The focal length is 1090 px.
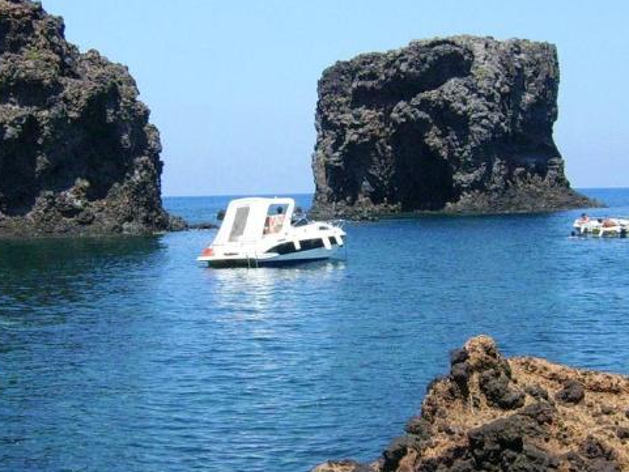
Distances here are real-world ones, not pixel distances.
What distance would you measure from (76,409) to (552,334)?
54.0 ft

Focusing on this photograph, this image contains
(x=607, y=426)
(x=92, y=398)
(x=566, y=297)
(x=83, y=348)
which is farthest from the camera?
(x=566, y=297)

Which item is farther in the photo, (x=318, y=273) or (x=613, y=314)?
(x=318, y=273)

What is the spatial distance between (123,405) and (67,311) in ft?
64.5

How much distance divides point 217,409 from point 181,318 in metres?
18.3

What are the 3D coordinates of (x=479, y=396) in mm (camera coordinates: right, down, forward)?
(1653, 1618, 10916)

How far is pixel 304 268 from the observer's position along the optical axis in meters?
67.4

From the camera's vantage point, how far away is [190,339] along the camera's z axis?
3628cm

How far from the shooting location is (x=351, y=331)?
1455 inches

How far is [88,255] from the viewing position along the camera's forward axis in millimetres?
75728

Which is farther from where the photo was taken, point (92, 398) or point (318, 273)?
point (318, 273)

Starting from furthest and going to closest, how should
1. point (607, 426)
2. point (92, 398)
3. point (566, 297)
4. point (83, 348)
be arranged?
point (566, 297) > point (83, 348) > point (92, 398) > point (607, 426)

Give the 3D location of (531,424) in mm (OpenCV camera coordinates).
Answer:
(1993, 1733, 9988)

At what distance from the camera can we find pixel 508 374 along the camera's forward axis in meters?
11.1

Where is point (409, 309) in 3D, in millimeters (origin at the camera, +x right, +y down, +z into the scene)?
(3740, 2888, 42722)

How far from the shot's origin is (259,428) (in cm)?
2190

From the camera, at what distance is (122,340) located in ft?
117

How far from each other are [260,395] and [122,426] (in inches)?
167

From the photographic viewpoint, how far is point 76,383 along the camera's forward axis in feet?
90.5

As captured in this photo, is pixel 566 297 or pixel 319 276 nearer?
pixel 566 297

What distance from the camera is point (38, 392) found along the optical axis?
26342 millimetres

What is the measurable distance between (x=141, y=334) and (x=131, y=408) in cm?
1310

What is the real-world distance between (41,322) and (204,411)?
706 inches
